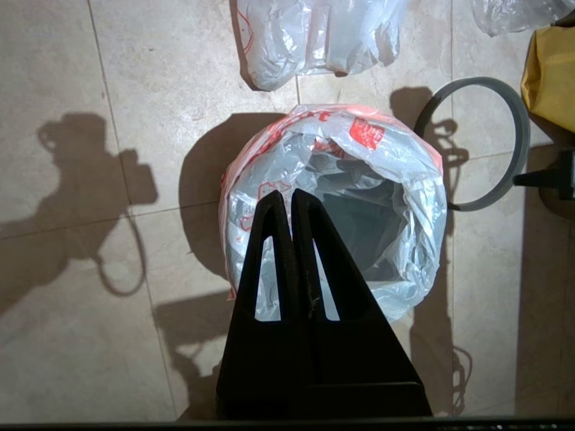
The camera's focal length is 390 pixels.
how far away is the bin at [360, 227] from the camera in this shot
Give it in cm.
It's roughly 53.3 centimeters from the lens.

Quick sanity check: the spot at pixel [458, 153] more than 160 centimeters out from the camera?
no

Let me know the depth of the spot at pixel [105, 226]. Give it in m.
It's about 0.631 meters away.

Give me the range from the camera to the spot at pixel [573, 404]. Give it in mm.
1064 millimeters or so.

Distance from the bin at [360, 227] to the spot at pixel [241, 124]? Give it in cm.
Around 27.9 centimeters.

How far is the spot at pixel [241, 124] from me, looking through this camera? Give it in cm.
Looks like 66.2 centimeters.

